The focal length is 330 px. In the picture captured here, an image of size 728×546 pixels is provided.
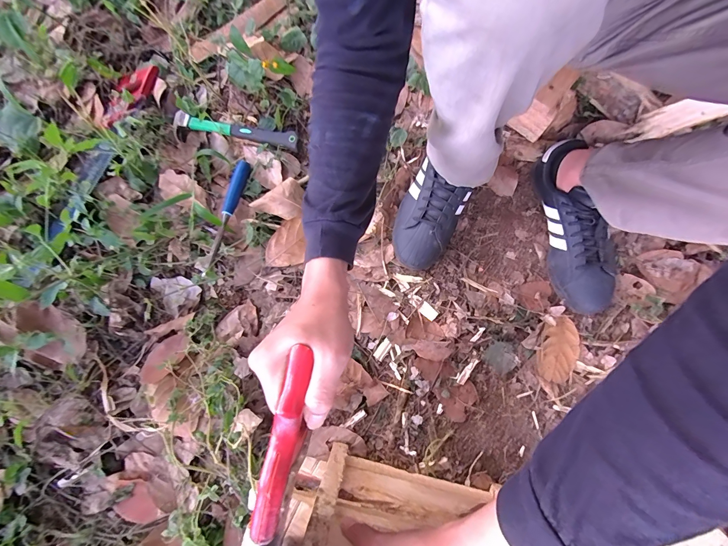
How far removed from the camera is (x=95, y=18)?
25.75 inches

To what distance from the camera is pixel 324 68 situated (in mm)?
312

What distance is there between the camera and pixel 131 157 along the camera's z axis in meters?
0.607

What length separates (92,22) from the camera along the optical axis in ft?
2.148

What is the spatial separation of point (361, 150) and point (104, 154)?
0.592 meters

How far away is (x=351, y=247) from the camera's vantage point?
12.94 inches

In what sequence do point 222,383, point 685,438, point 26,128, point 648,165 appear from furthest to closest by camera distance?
point 26,128 > point 222,383 > point 648,165 > point 685,438

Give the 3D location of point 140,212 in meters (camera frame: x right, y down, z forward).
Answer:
(-0.399, -0.108, 0.595)

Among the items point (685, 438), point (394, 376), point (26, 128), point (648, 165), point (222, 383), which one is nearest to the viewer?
point (685, 438)

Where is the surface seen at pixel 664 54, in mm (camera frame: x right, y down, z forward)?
(303, -221, 336)

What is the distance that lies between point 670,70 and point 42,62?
3.223 feet

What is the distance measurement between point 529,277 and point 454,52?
0.451 metres

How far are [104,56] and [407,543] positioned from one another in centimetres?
94.7

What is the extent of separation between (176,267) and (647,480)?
662 millimetres

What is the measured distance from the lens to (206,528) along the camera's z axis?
472 millimetres

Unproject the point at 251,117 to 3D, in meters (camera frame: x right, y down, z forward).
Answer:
(-0.212, -0.293, 0.627)

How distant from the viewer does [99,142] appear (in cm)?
54.5

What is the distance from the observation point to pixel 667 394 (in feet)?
0.584

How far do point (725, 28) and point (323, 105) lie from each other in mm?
362

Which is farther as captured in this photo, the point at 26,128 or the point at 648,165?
the point at 26,128

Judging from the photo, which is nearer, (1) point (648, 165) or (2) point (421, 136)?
(1) point (648, 165)

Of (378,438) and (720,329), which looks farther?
(378,438)

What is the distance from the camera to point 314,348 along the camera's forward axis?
0.831 ft
